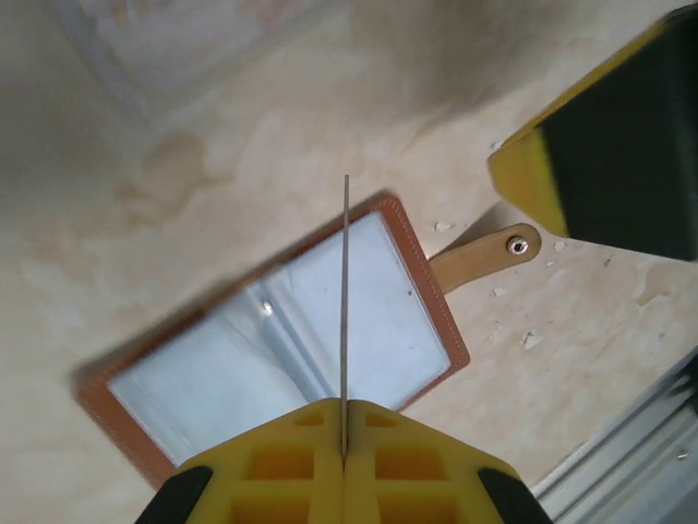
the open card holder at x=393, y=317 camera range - 206 mm
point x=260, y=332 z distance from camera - 181 mm
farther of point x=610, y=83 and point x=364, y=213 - point x=364, y=213
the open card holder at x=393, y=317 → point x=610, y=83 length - 130 mm
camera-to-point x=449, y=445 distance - 70 mm
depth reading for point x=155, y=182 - 167 mm
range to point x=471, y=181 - 218 mm
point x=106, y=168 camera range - 160 mm
